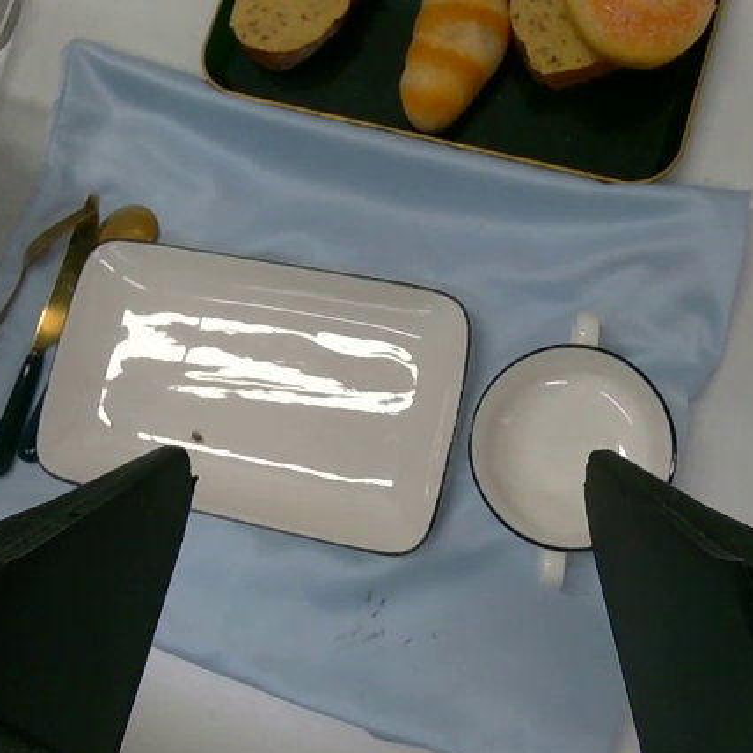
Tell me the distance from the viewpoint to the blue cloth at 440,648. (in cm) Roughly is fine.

Depth: 40cm.

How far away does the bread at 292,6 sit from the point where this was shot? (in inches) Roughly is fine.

17in, roughly.

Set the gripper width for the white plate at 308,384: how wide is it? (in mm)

It measures about 152mm.

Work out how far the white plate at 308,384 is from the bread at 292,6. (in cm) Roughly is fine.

It's about 25cm.

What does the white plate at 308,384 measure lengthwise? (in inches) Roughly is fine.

It's about 10in long.

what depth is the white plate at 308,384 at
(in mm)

Estimated at 414mm.

